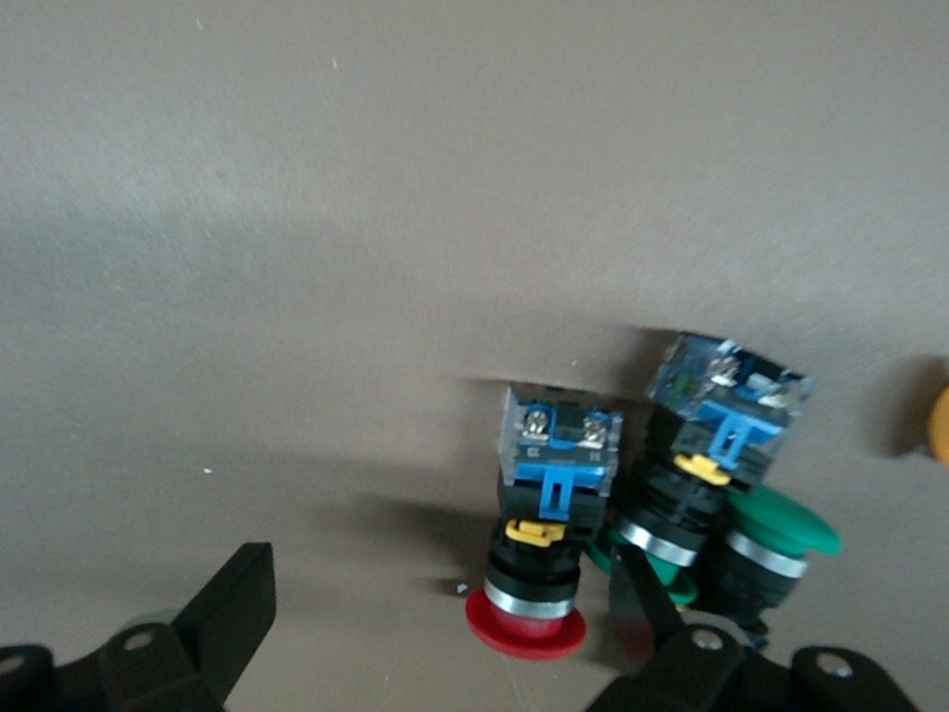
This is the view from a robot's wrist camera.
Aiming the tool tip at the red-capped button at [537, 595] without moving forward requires 26 mm right and 2 mm down.
